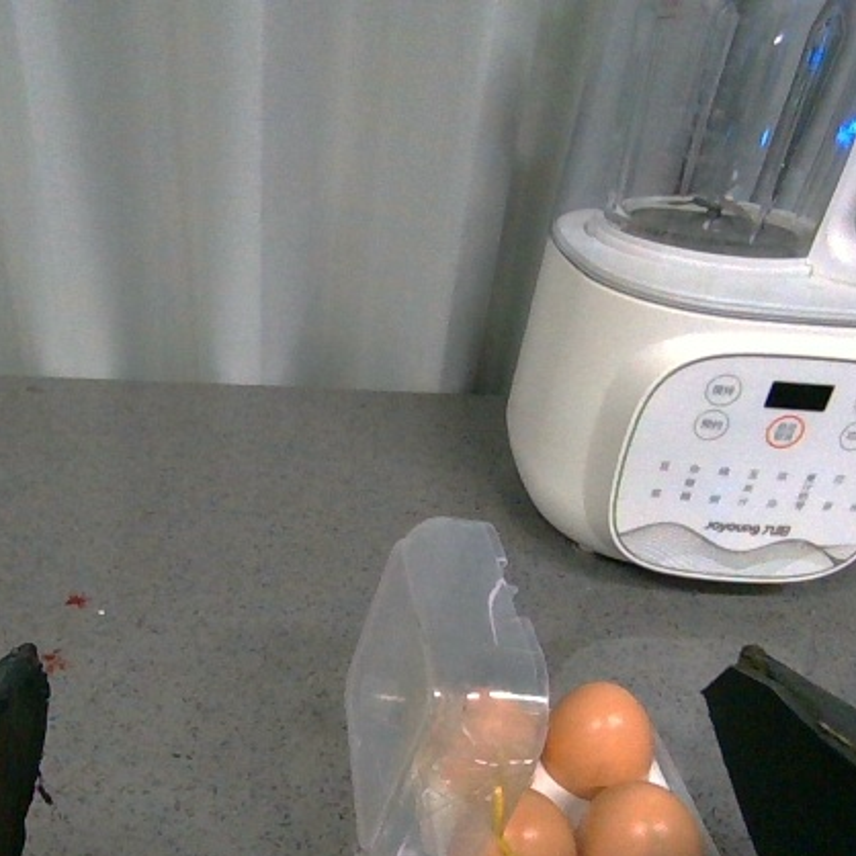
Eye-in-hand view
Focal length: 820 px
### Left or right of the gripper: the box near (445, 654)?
right

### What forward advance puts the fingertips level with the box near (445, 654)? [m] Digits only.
0.085

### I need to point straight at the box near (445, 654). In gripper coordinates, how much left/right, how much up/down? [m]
right by 0.027; down by 0.069

